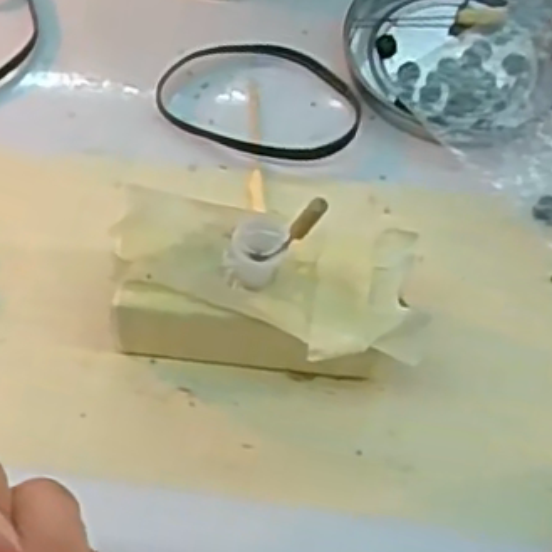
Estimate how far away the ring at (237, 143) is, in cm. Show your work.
Endpoints: (157, 81), (361, 122)
True span ≈ 7.3 cm
Span in the image = √((361 − 157)² + (122 − 81)²) = 208 px
Focal length ≈ 940 px
Distance from the camera = focal length × true span ÷ span in the image = 940 × 7.3 ÷ 208 = 33.0 cm
